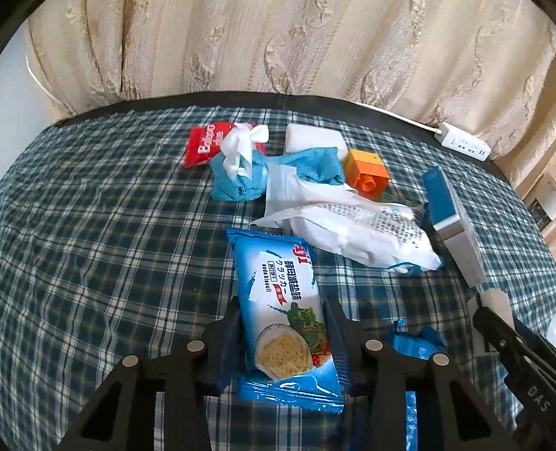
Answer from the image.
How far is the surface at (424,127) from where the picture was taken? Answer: Roughly 13.7in.
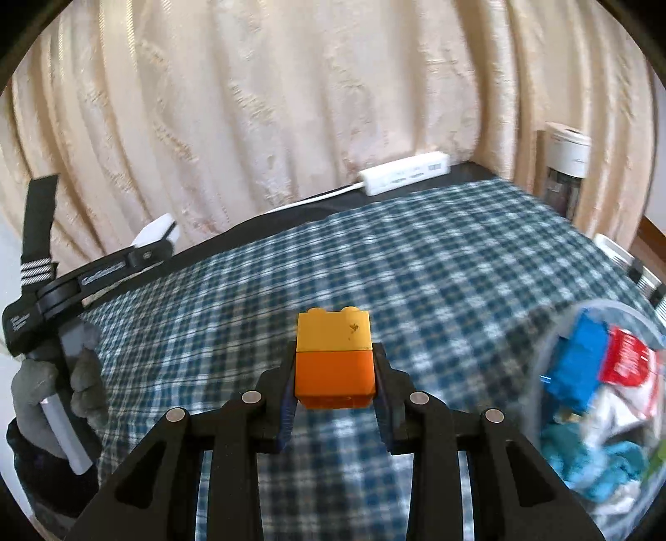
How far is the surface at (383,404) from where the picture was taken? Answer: Roughly 2.9in.
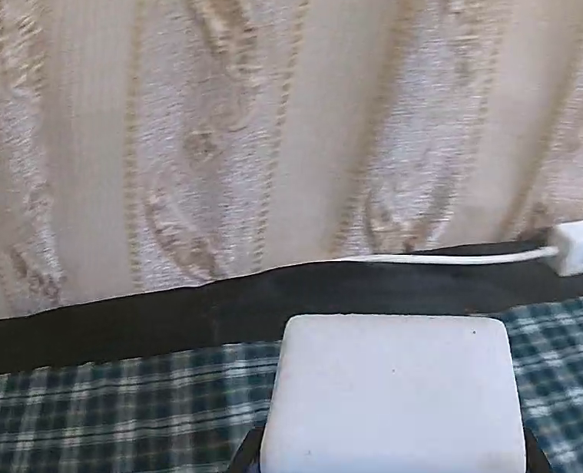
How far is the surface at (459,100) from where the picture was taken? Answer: Roughly 12.9in.
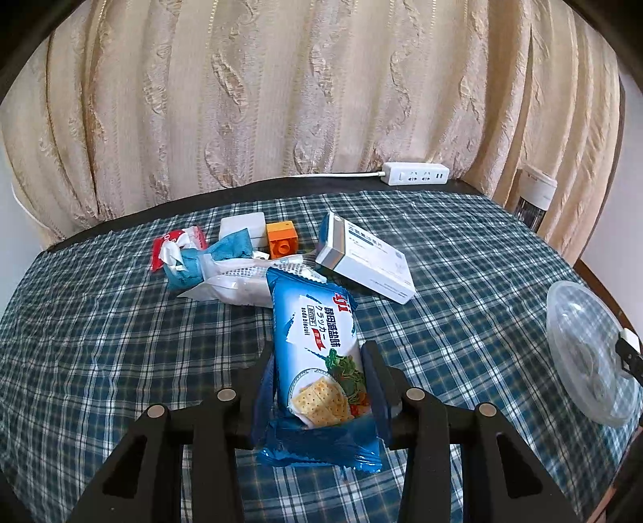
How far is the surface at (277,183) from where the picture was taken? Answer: Roughly 17.4in.
